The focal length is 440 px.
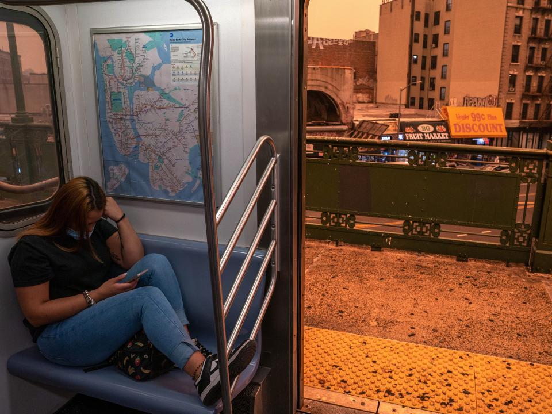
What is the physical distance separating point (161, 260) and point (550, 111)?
5153cm

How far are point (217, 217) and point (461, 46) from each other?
135 ft

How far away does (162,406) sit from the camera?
2090 millimetres

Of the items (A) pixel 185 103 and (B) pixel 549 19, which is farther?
(B) pixel 549 19

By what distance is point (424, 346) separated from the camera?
3.59m

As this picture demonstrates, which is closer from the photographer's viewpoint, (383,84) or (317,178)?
(317,178)

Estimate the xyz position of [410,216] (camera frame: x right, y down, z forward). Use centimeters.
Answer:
(173, 12, 563)

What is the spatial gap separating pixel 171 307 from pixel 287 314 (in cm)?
72

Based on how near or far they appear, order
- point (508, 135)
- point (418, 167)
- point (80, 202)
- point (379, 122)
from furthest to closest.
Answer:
point (508, 135)
point (379, 122)
point (418, 167)
point (80, 202)

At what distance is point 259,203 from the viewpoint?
2574mm

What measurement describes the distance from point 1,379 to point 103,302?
81cm

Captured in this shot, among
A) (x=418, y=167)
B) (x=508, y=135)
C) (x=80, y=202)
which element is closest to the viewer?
(x=80, y=202)

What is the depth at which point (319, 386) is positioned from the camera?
308cm

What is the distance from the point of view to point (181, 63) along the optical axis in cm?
259

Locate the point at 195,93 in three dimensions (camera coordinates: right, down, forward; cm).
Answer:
(-47, -67, 258)

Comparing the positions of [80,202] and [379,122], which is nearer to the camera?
[80,202]

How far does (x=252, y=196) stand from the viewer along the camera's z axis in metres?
2.20

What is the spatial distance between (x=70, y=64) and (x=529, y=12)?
172 ft

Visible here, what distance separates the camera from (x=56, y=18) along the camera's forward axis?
274 cm

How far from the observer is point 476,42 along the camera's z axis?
37.4 m

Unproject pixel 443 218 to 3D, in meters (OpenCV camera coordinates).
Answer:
(2.09, 0.15, 5.50)

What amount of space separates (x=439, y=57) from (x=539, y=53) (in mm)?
15023

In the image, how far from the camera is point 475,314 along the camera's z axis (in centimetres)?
418
